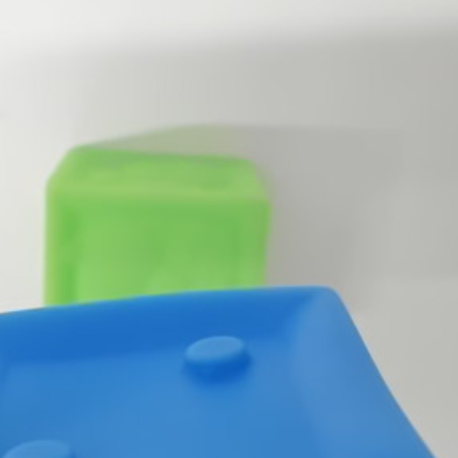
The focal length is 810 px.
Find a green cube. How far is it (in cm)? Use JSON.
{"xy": [141, 223], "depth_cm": 19.3}
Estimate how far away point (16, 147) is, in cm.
24.0
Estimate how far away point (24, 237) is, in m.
0.248
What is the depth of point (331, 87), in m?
0.235
